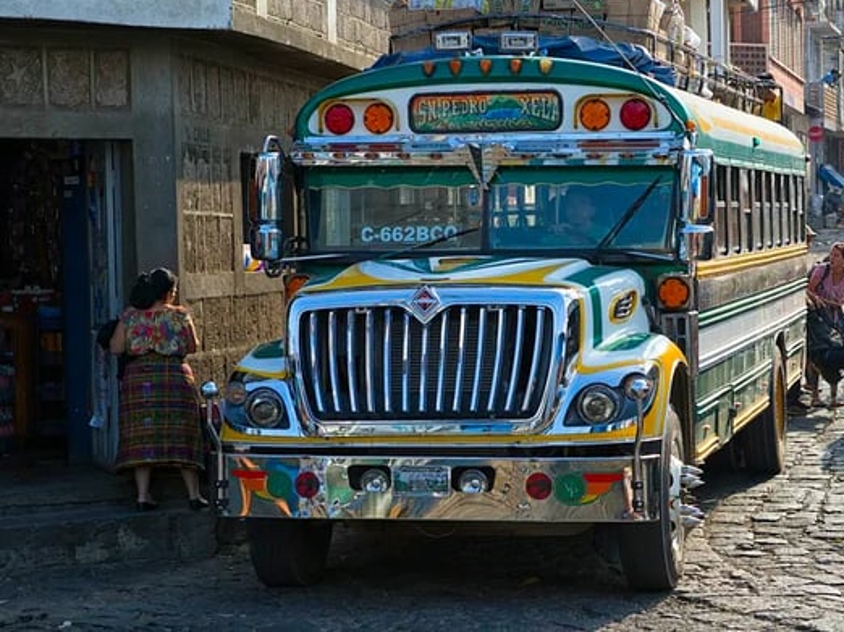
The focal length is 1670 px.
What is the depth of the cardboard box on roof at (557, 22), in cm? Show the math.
Edges: (537, 26), (573, 25)
True span ≈ 22.0 cm
Span in the image = √((573 - 537)² + (26 - 25)²) = 36 px
Distance = focal length · true span / span in the image = 1670 · 22.0 / 36 = 1020.6 cm
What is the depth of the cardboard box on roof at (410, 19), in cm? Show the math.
Edges: (389, 19), (427, 19)
True span ≈ 24.4 cm
Span in the image = 427 - 389 = 38 px
Distance = focal length · true span / span in the image = 1670 · 24.4 / 38 = 1072.3 cm
